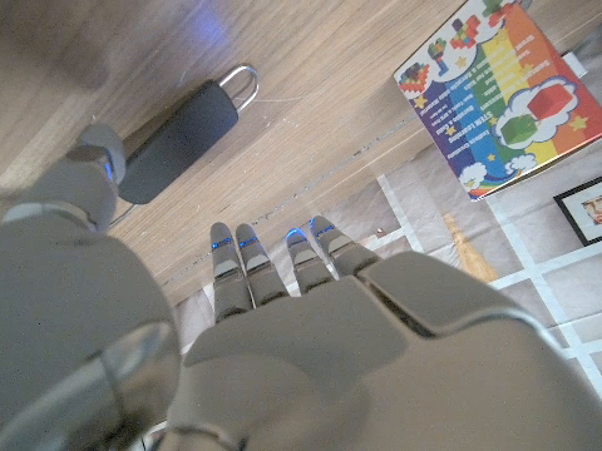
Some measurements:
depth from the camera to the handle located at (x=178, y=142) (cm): 17
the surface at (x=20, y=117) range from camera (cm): 12
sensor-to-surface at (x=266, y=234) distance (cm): 61
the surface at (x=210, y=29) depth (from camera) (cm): 13
